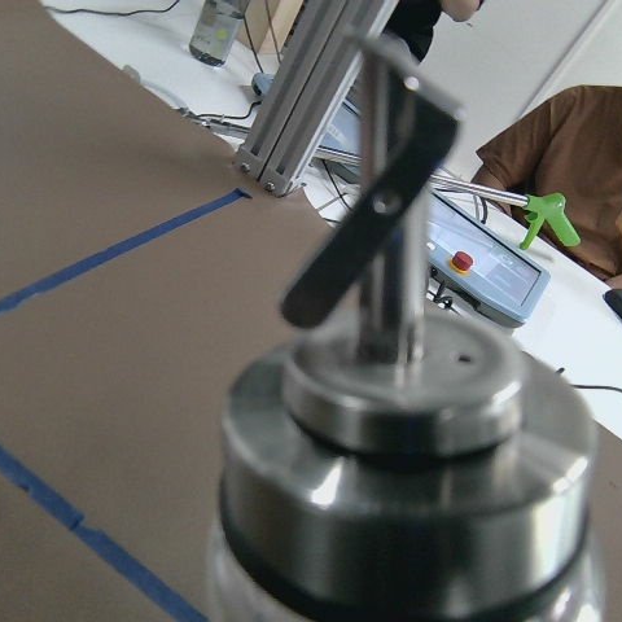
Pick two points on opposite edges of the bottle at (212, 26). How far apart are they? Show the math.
Real span ≈ 6.5 cm
Edge pixels: (198, 21), (235, 35)
Span in the image = √((235 − 198)² + (35 − 21)²) = 40 px
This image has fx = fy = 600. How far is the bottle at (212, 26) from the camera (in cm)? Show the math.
Depth = focal length × real span / span in the image = 600 × 6.5 / 40 = 97.5 cm
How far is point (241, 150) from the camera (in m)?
0.60
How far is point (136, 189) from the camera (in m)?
0.51
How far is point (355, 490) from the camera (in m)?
0.12
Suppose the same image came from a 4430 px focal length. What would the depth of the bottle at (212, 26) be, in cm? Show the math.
Depth = focal length × real span / span in the image = 4430 × 6.5 / 40 = 719.9 cm
